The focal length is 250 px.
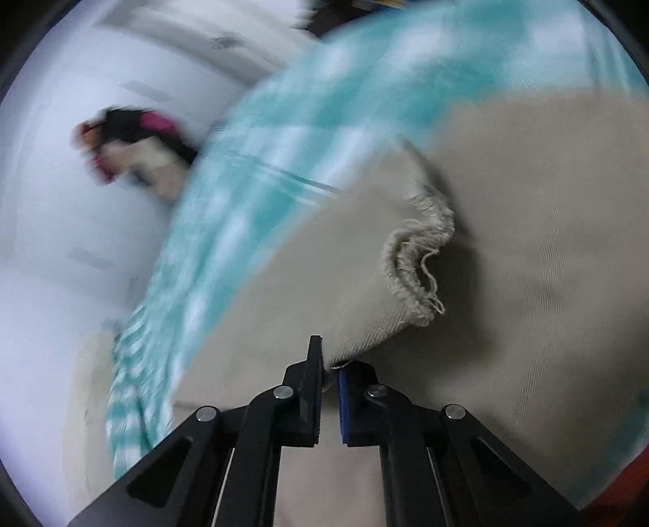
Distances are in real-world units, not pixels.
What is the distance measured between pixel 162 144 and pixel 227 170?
1.118 meters

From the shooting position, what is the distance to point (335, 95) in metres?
0.263

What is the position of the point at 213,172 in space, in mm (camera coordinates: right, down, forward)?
(-363, -335, 680)

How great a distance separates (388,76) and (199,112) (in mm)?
2063

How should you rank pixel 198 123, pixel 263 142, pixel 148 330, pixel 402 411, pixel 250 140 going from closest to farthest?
pixel 402 411 < pixel 263 142 < pixel 250 140 < pixel 148 330 < pixel 198 123

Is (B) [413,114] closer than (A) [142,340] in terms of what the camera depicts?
Yes

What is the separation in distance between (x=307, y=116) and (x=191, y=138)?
75.50 inches

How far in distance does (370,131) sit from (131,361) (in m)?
1.430

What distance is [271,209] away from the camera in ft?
0.977

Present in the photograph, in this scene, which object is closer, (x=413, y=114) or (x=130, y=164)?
(x=413, y=114)

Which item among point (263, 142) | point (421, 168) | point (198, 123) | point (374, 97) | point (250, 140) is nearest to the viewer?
point (421, 168)

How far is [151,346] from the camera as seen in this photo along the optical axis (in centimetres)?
83.3

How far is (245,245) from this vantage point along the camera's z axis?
324 mm

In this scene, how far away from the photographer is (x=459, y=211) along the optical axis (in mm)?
115

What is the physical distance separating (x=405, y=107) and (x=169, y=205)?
2189mm

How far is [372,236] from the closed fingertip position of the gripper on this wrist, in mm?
67

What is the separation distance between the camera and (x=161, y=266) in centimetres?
108.1

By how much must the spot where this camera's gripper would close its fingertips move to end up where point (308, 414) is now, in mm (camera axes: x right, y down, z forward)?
(-7, 6, -60)

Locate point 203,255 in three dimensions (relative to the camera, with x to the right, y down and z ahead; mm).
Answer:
(-258, -47, 469)

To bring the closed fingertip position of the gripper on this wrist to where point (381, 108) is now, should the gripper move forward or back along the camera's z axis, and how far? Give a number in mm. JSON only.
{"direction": "forward", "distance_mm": 66}

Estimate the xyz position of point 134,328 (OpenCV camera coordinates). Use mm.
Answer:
(-1163, 298, 1139)

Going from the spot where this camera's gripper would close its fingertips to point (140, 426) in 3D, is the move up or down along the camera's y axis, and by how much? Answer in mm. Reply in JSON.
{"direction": "down", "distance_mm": 556}

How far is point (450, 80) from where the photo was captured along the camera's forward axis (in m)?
0.138

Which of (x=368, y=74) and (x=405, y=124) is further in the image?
(x=368, y=74)

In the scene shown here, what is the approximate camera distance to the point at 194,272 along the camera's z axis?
49.2 centimetres

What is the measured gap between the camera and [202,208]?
62.3 centimetres

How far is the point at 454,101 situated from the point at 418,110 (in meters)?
0.034
